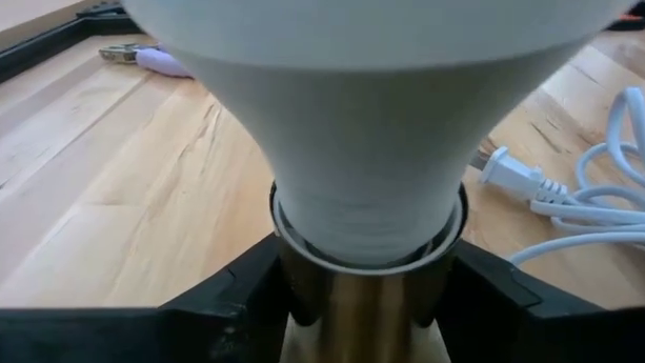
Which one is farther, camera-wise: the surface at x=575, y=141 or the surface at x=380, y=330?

the surface at x=575, y=141

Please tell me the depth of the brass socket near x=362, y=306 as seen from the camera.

approximately 0.070 meters

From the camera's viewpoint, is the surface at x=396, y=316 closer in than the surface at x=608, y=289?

yes

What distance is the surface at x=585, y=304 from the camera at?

approximately 0.060 meters

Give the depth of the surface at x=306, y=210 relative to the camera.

approximately 0.063 meters

